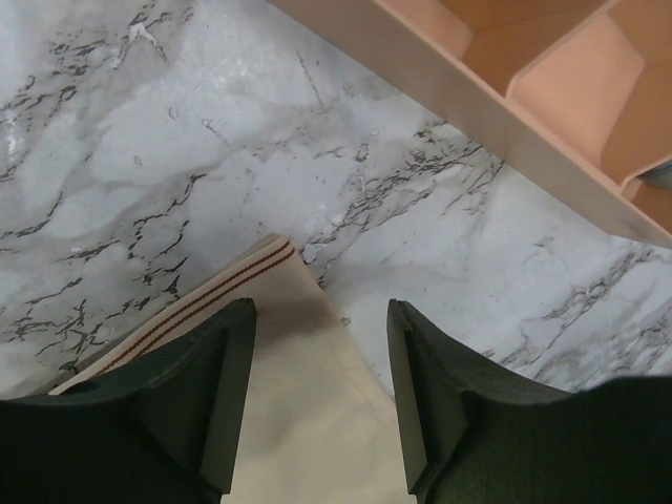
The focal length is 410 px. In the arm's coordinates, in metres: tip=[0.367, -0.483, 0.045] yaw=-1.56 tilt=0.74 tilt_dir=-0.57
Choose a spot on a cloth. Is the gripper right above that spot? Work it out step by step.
Cloth: at (320, 443)
Where the gripper would land: (304, 295)
Gap right in the picture ≈ 0.010 m
Gap up in the picture ≈ -0.080 m
Picture right, in the arm's axes = (cos(yaw), sin(yaw)) = (cos(-1.56), sin(-1.56)) = (0.011, -1.000)
Picture up, in the arm's axes = (-sin(yaw), cos(yaw)) = (1.000, 0.011)
Move = gap right · picture right + gap up · picture up = 0.010 · (0.011, -1.000) + (-0.080) · (1.000, 0.011) = (-0.080, -0.011) m
New position = tip + move = (0.367, -0.483) + (-0.080, -0.011) = (0.287, -0.494) m
Length of the move = √((-0.080)² + (-0.011)²) = 0.081 m
Lined up (within 0.02 m)? 0.081 ≥ 0.02, so no
